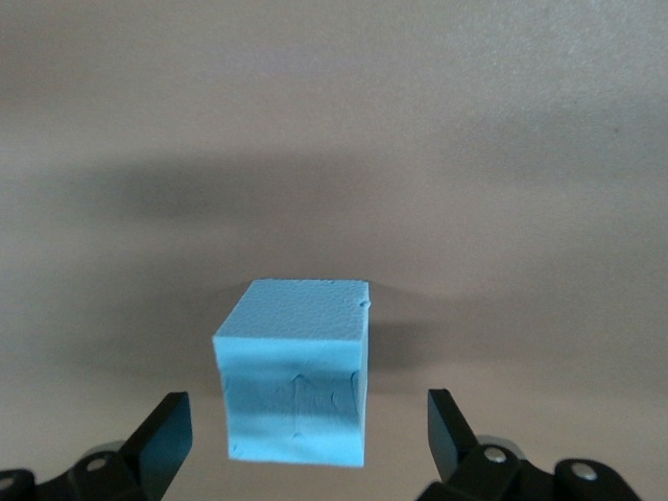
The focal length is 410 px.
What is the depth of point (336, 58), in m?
0.168
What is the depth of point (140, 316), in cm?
21.9
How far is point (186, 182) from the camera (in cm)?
19.2
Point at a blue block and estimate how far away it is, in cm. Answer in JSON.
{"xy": [290, 344], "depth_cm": 14.3}
